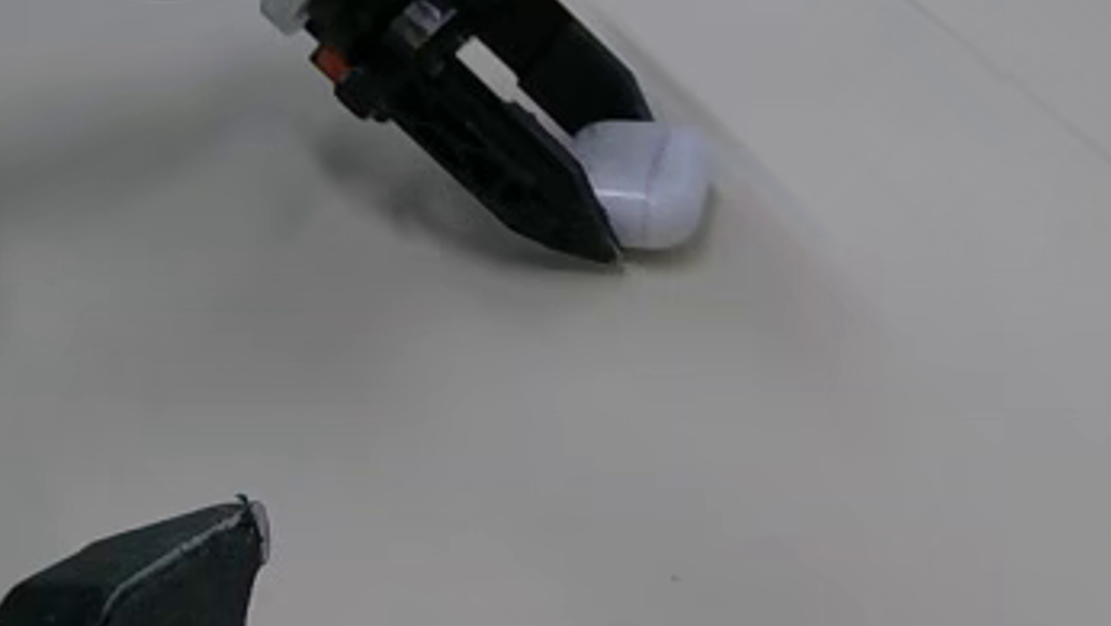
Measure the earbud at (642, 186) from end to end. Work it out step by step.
Actual size ≈ 3.3 cm
Endpoints: (592, 186), (708, 186)
Size in the image = 708 − 592 = 116 px
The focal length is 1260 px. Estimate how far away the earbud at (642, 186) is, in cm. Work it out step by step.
Distance = focal length × actual size / size in the image = 1260 × 3.3 / 116 = 35.8 cm
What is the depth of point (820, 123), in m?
0.42
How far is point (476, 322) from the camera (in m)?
0.34
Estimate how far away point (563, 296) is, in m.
0.34
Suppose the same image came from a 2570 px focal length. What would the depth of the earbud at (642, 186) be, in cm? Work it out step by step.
Distance = focal length × actual size / size in the image = 2570 × 3.3 / 116 = 73.1 cm
